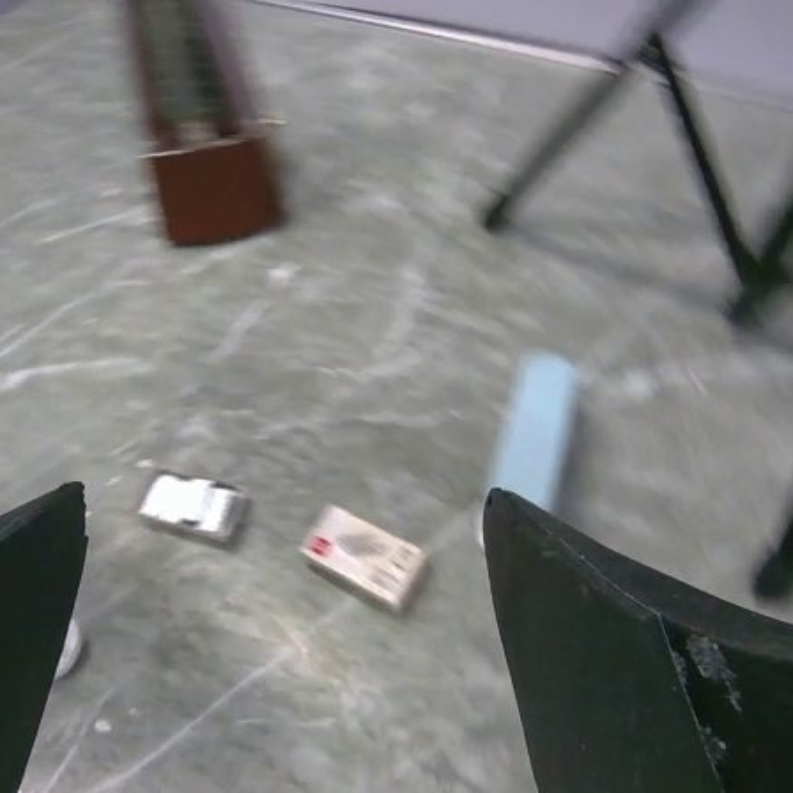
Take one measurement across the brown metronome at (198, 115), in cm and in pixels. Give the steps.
True span ≈ 6.8 cm
Edges: (149, 127), (251, 104)
Span in pixels = √((251 − 149)² + (127 − 104)²) = 105 px
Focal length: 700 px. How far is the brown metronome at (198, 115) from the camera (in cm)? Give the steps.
Distance = focal length × true span / span in pixels = 700 × 6.8 / 105 = 45.3 cm
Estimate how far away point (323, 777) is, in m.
0.303
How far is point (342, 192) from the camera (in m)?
0.510
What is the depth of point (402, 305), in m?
0.442
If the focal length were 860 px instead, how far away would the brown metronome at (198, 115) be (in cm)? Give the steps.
Distance = focal length × true span / span in pixels = 860 × 6.8 / 105 = 55.7 cm
